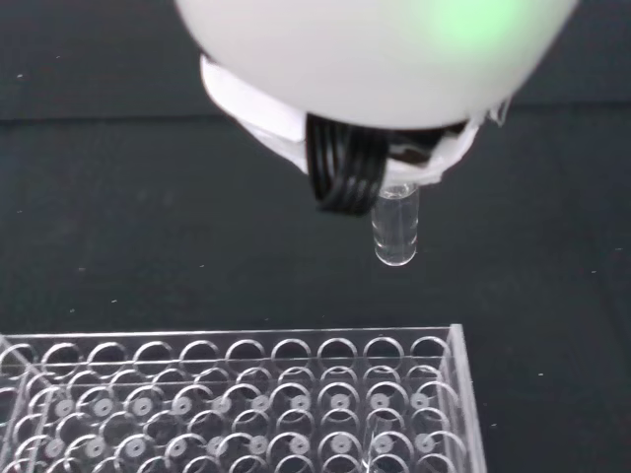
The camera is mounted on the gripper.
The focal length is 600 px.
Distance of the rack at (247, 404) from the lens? 14.4 inches
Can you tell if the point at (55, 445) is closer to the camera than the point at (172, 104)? yep
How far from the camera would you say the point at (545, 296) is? 16.1 inches
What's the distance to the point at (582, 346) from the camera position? 15.2 inches
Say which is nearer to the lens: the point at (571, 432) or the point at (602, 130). the point at (571, 432)
